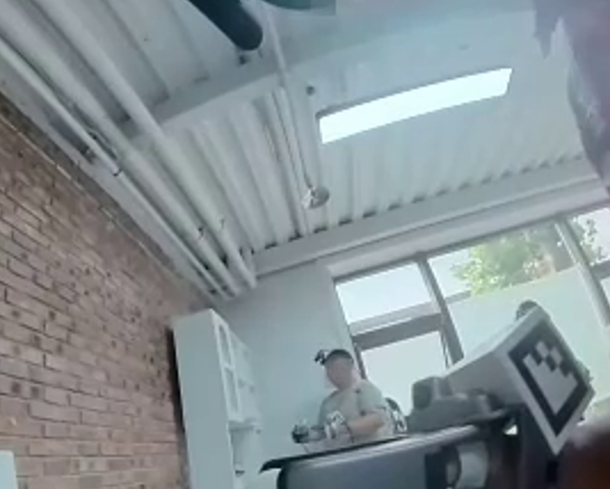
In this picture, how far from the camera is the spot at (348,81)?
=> Approximately 2.88 metres.
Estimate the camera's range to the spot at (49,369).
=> Approximately 0.88 metres.
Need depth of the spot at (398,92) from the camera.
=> Approximately 2.47 metres.
